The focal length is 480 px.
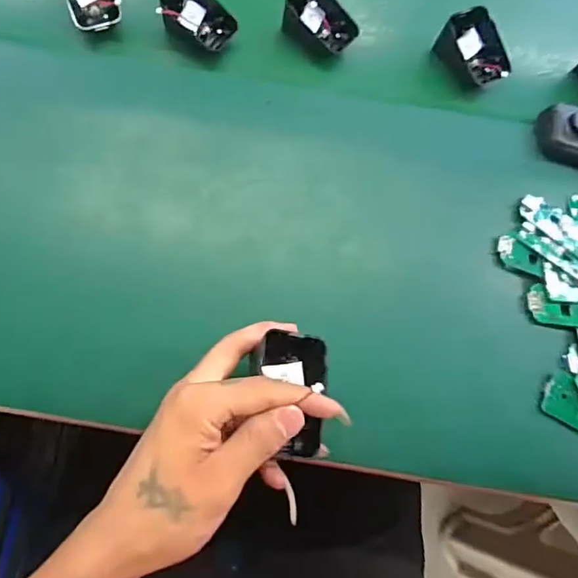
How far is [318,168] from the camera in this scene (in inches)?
15.96

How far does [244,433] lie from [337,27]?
362 mm

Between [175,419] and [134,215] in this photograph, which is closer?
[175,419]

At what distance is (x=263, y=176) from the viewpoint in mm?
388

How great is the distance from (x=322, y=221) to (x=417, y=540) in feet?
1.135

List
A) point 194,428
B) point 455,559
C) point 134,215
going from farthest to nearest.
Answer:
point 455,559, point 134,215, point 194,428

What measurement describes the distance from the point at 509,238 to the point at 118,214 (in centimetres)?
31.3

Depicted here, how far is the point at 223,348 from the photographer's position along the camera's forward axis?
307 millimetres

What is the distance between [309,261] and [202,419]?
0.169 metres

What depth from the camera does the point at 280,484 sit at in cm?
30.3

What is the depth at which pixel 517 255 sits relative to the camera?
412mm

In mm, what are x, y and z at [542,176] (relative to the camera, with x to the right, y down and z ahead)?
(212, -102, 447)

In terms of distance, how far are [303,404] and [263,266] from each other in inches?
5.15

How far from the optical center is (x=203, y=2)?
0.400 metres

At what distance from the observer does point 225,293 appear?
375 millimetres

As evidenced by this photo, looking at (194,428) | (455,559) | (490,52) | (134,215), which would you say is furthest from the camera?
(455,559)

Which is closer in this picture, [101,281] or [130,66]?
[101,281]

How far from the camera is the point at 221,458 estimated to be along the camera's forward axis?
260mm

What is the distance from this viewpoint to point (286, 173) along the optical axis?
393mm

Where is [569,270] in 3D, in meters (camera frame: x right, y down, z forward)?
(0.206, -0.020, 0.408)

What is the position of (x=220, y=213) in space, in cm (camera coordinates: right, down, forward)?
(-5.7, -6.2, 37.5)

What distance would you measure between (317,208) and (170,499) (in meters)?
0.237

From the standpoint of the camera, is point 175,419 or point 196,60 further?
point 196,60
